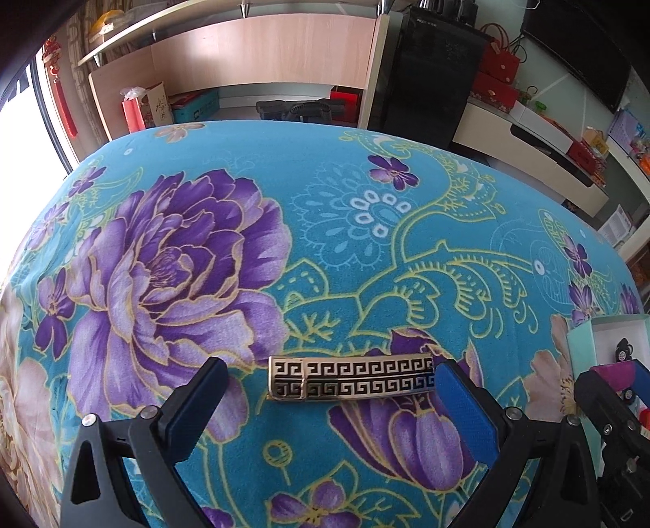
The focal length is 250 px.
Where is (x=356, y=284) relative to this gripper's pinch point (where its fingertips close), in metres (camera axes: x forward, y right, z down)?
(0.012, 0.016, -0.036)

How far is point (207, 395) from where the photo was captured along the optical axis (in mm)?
87

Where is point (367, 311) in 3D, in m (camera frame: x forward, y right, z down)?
(0.136, 0.021, 0.014)

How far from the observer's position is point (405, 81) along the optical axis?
0.729 metres

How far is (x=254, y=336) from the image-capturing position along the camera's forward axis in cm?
12.4

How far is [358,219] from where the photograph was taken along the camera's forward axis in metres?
0.165

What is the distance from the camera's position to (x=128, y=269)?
0.133m

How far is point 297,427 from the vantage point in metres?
0.105

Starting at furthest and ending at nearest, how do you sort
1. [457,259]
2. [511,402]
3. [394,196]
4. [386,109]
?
[386,109] → [394,196] → [457,259] → [511,402]

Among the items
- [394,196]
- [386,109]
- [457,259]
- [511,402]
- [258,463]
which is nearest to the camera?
[258,463]

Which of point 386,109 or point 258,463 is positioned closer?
point 258,463

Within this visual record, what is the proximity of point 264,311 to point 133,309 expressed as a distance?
0.089 metres

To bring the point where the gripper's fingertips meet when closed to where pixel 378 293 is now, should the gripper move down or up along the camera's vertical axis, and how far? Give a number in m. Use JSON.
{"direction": "up", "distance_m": 0.031}

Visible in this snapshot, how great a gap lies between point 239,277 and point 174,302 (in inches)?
1.71

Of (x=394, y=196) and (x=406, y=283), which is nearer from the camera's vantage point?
(x=406, y=283)

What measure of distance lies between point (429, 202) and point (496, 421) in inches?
6.54

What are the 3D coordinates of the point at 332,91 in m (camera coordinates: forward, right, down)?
(0.977, 0.014, -0.986)

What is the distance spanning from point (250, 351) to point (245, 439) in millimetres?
45

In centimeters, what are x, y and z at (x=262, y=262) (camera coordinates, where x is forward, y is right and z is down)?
(14.5, -4.0, -1.4)

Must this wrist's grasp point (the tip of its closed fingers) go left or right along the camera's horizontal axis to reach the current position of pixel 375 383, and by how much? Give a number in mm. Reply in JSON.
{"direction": "right", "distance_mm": 21}

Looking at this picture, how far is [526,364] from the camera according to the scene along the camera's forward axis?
5.02 inches

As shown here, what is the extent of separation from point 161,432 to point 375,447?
0.313 feet

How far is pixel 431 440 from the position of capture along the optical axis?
4.20 inches

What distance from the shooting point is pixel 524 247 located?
174mm

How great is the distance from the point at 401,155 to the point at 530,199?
0.174 metres

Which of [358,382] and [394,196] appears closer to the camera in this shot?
[358,382]

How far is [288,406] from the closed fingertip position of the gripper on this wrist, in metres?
0.037
